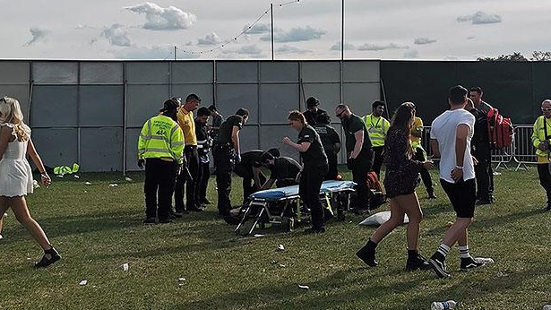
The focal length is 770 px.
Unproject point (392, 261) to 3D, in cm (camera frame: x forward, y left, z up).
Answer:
(795, -122, -111)

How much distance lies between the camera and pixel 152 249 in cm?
915

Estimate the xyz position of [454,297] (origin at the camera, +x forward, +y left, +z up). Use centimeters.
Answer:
(635, -150, -120)

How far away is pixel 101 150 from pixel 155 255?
1399cm

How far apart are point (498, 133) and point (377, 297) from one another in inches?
278

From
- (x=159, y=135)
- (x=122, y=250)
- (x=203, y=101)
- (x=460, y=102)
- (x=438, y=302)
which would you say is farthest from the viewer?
(x=203, y=101)

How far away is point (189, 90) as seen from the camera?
74.0 feet

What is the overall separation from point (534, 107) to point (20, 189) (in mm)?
18555

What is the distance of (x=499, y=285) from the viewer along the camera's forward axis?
6.72 m

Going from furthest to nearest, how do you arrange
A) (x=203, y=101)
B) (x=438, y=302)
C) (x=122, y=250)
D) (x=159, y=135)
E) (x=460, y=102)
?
(x=203, y=101), (x=159, y=135), (x=122, y=250), (x=460, y=102), (x=438, y=302)

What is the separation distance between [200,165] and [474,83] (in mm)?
12997

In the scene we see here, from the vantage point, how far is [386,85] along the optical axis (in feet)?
76.4

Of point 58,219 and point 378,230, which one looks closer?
point 378,230

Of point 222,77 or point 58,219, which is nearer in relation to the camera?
point 58,219

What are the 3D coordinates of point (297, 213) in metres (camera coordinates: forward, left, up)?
(11.15, -0.33, -0.85)

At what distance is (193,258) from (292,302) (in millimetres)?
2362

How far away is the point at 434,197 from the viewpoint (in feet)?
43.9

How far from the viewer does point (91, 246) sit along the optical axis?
9338 millimetres

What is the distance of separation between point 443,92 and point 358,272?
16.6 meters

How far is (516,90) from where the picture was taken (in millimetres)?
23263

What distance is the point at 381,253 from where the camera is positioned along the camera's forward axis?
8420 millimetres

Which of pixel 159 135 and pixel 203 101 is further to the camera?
pixel 203 101

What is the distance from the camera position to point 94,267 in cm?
809
